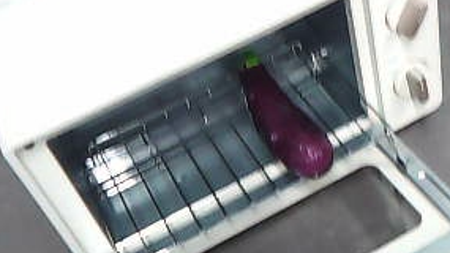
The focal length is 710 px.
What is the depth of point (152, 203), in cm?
67.0
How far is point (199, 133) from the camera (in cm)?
72.0
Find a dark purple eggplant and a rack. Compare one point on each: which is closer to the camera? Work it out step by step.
Dark purple eggplant: pixel (288, 132), depth ≈ 58.0 cm
Rack: pixel (172, 173), depth ≈ 69.0 cm
Depths: 58.0 < 69.0
Answer: dark purple eggplant
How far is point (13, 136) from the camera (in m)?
0.51
